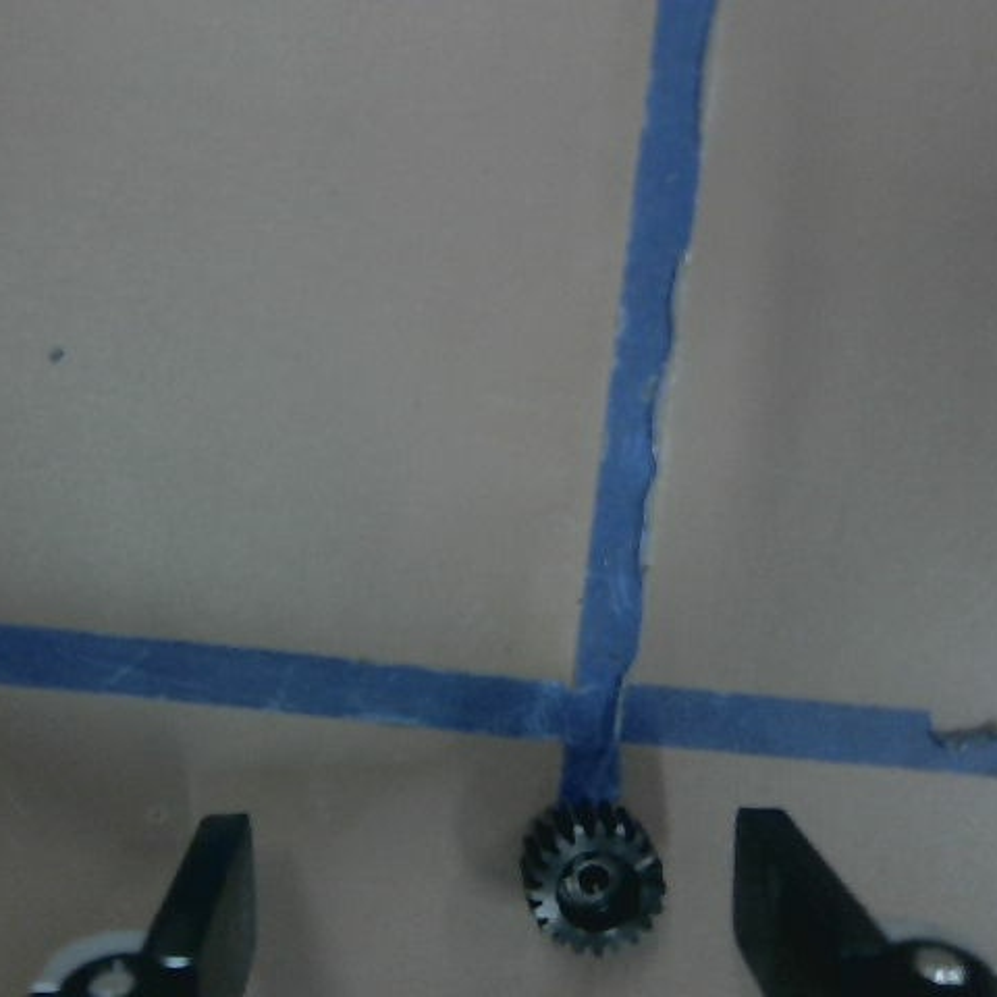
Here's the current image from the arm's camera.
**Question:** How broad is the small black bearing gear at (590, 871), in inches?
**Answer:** 0.9 inches

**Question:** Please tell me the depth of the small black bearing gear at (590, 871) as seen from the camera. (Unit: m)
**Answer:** 0.154 metres

